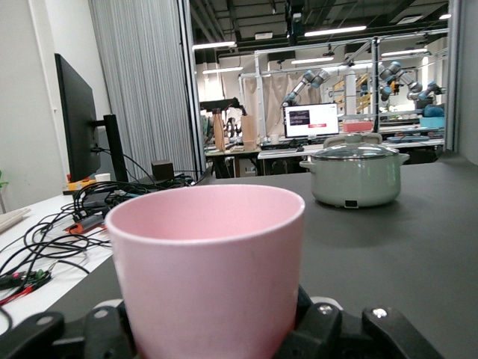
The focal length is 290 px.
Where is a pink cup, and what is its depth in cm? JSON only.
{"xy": [206, 256], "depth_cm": 7.6}
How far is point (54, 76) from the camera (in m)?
2.02
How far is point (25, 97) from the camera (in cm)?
205.8
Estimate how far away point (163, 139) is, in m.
2.57
